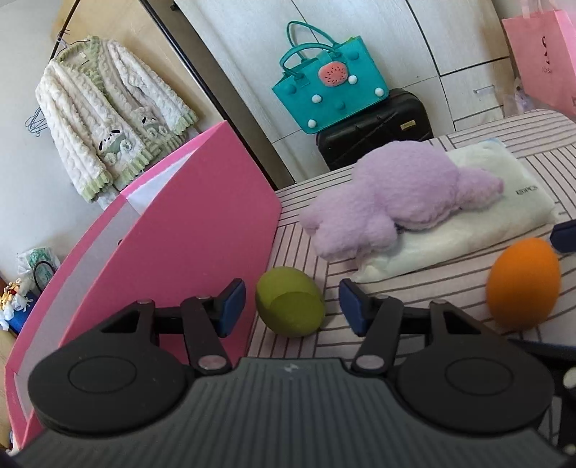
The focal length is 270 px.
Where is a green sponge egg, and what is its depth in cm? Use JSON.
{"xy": [290, 306], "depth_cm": 14.2}
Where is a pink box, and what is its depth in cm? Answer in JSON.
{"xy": [194, 230], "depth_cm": 16.0}
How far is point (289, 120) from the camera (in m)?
0.948
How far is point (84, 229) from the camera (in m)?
1.132
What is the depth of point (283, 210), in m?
0.282
